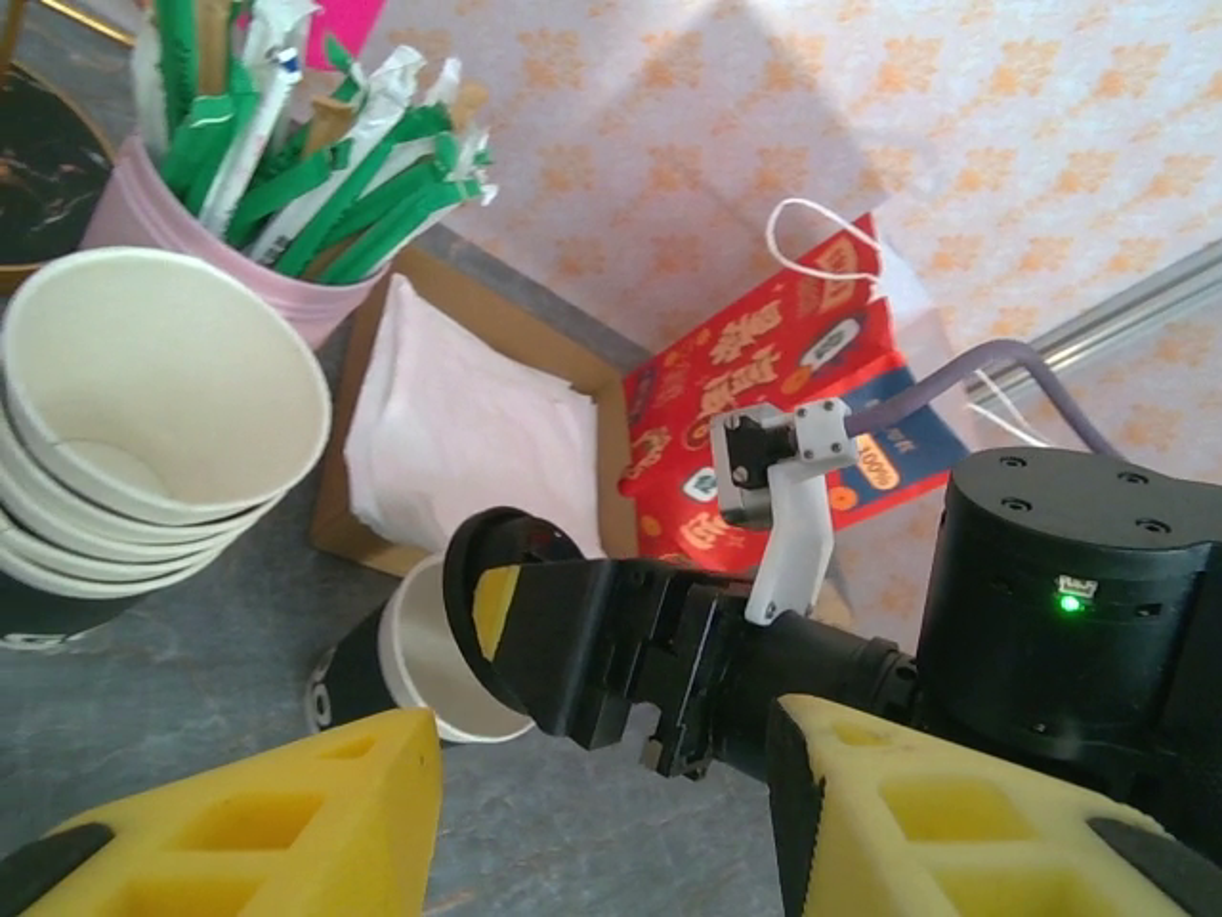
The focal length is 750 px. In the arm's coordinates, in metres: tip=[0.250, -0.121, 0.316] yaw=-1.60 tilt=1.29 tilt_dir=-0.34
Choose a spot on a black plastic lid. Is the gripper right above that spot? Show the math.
Black plastic lid: at (461, 583)
Spot straight below the gripper: below the image
Error right in the image: about 0.070 m
Error up in the image: about 0.114 m
Image right, in the arm's axes = (cos(yaw), sin(yaw)) = (cos(-1.60), sin(-1.60)) = (-0.029, -1.000)
Image up, in the arm's axes = (-sin(yaw), cos(yaw)) = (1.000, -0.029)
Move = error right * image right + error up * image up = 0.070 * (-0.029, -1.000) + 0.114 * (1.000, -0.029) = (0.112, -0.073) m
Target = tip + move = (0.250, -0.121) + (0.112, -0.073) = (0.362, -0.194) m
Length of the move = sqrt(0.112^2 + (-0.073)^2) = 0.134 m
Lined up (within 0.02 m)? 0.134 >= 0.02, so no
